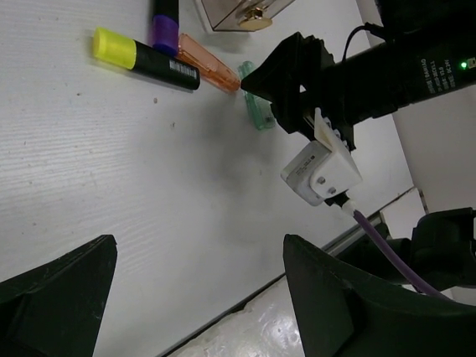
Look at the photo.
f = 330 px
Operator: Relative to the gripper, is the purple marker seen at <166, 18> on the left side?
(A) No
(B) Yes
Robot: (B) Yes
Operator: Is the barcode label seen at <175, 66> within 19 inches of the gripper's fingertips by straight-line distance?
(A) No
(B) Yes
Robot: (B) Yes
Operator: Moving 5 inches along the pointing direction, do the gripper's fingertips overshoot the purple marker seen at <166, 18>?
(A) Yes
(B) No
Robot: (B) No
